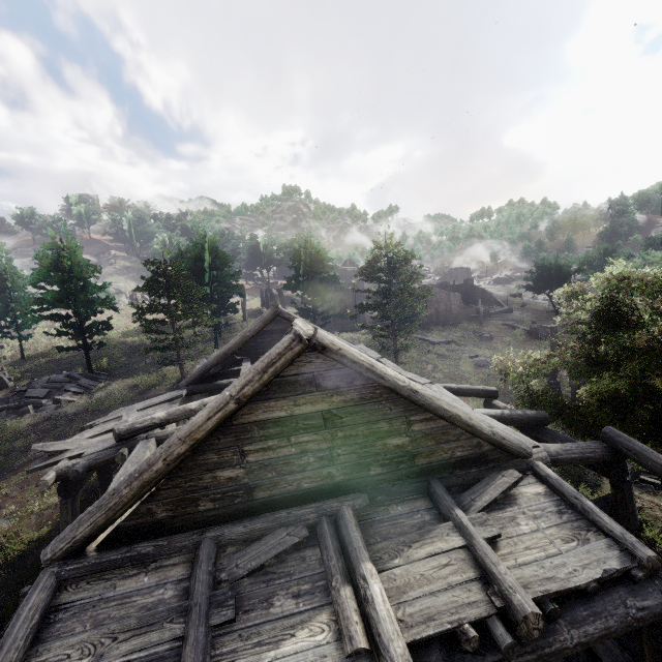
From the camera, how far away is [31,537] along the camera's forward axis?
1198 cm

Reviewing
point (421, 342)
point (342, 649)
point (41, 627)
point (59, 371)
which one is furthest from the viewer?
point (421, 342)

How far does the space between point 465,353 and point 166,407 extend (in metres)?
29.5

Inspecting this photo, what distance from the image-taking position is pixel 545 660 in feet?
13.9

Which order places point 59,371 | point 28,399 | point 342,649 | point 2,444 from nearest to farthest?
point 342,649
point 2,444
point 28,399
point 59,371

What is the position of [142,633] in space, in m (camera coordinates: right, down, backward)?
(-2.39, 3.84, -4.20)

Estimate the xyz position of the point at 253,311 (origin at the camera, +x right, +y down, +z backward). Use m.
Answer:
(-12.94, -3.21, -55.59)

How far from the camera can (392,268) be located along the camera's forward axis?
2402 centimetres

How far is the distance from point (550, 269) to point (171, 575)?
57.5 meters

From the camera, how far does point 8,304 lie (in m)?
28.5

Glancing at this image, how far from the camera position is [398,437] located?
20.1ft

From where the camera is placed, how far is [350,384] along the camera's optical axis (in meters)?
5.77

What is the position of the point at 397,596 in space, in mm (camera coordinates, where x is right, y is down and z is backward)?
(915, 3638, -4539)

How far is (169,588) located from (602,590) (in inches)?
244

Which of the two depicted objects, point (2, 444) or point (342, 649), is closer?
point (342, 649)

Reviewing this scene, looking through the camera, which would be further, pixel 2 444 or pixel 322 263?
pixel 322 263

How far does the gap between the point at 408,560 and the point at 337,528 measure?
1162 millimetres

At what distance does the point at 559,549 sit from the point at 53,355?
129 ft

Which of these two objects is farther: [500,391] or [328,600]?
[500,391]

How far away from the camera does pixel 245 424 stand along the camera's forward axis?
5.49m

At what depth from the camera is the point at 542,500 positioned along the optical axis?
19.6 ft

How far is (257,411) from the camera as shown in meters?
5.50

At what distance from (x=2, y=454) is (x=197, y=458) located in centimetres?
1964
